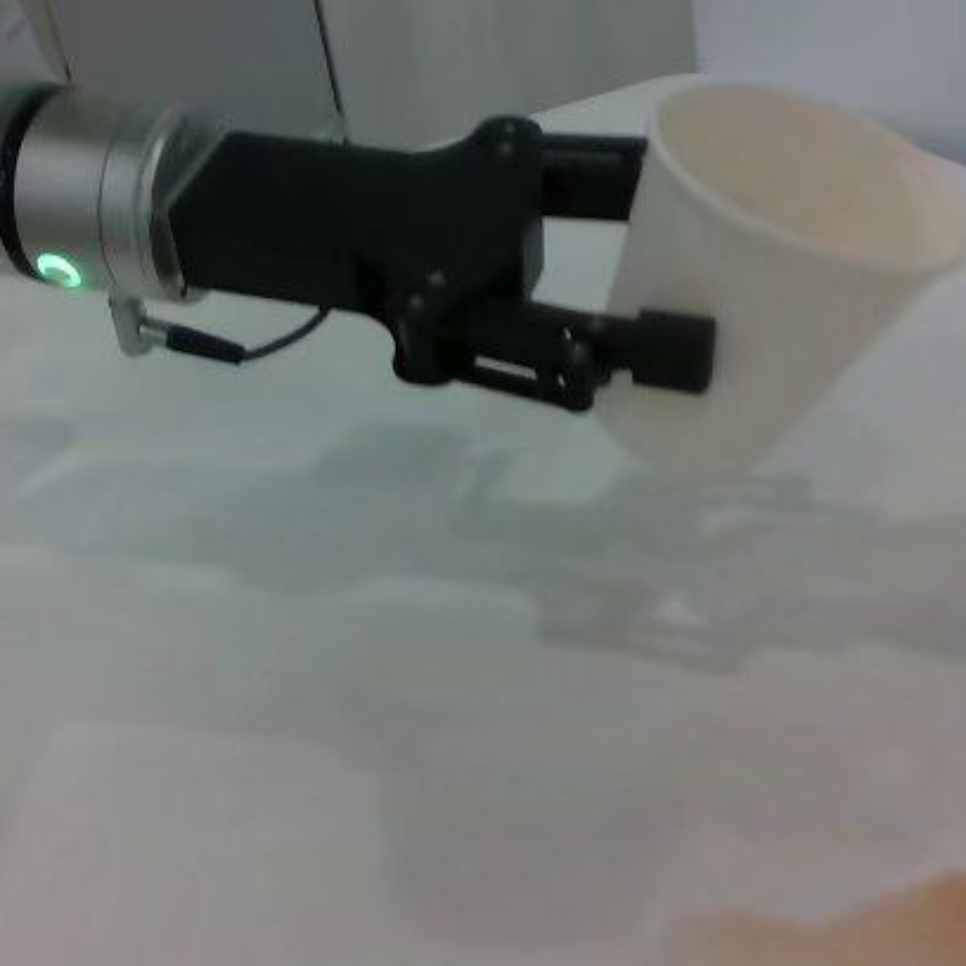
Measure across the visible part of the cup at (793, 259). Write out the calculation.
Physical span ~ 9.3 cm
Edges: (742, 469), (832, 106)
Span in the image = sqrt((832 - 742)**2 + (469 - 106)**2) = 374 px
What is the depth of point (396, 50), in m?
1.947
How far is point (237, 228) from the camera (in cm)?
36.9
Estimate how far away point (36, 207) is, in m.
0.377
